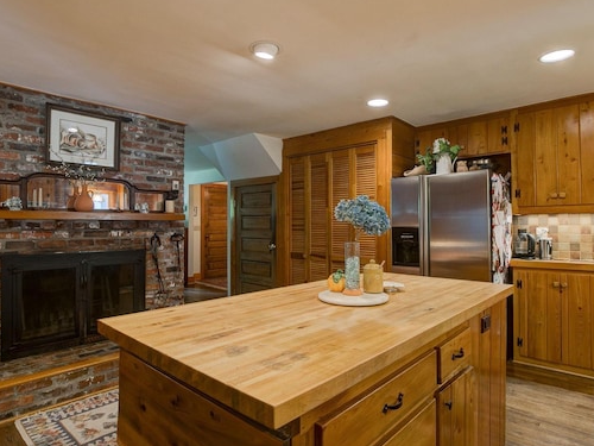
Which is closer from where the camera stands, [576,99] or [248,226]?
[576,99]

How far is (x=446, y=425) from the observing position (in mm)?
1371

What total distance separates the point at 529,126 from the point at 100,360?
165 inches

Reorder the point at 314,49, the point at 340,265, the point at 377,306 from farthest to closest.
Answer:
the point at 340,265 → the point at 314,49 → the point at 377,306

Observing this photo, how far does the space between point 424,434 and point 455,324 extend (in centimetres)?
39

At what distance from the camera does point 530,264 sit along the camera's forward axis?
3321 millimetres

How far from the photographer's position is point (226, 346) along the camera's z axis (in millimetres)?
1024

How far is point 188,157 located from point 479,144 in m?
4.23

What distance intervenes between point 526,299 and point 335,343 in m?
2.99

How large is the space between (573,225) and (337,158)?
2.30 metres

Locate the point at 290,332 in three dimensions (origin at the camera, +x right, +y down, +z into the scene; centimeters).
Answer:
(-2, 34, 116)

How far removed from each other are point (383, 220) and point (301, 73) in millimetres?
1469

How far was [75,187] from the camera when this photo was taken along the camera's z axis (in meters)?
3.18

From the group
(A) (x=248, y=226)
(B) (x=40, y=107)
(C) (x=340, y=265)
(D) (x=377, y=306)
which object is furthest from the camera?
(A) (x=248, y=226)

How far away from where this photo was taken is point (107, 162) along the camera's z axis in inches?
132

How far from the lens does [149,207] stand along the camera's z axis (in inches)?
145

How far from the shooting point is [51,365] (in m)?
2.71

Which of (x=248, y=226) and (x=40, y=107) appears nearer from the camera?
(x=40, y=107)

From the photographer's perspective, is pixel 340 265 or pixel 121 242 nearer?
pixel 121 242

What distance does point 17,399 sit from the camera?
7.91 feet

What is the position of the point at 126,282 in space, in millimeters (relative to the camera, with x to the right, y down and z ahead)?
(-1630, 566, 3470)

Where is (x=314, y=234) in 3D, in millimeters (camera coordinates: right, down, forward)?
(201, 141, 4453)

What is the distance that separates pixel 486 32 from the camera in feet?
6.97
